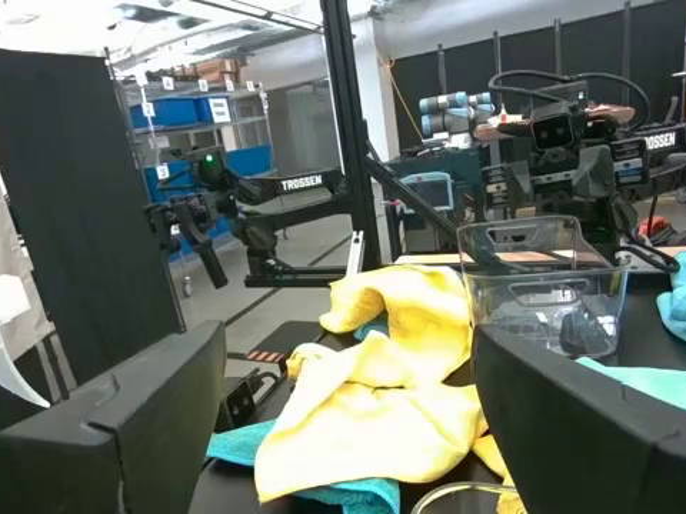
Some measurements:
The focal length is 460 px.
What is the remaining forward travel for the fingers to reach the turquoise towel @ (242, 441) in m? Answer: approx. 0.247 metres
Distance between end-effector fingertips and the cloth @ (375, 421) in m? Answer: approx. 0.318 metres
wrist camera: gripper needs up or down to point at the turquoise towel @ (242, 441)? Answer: down
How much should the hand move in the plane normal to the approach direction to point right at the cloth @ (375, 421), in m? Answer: 0.046 metres to the right and 0.216 metres down
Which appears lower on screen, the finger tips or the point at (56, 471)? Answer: the point at (56, 471)
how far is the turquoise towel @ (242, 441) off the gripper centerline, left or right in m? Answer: 0.074 metres to the left
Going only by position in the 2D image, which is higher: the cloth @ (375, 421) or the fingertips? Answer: the fingertips
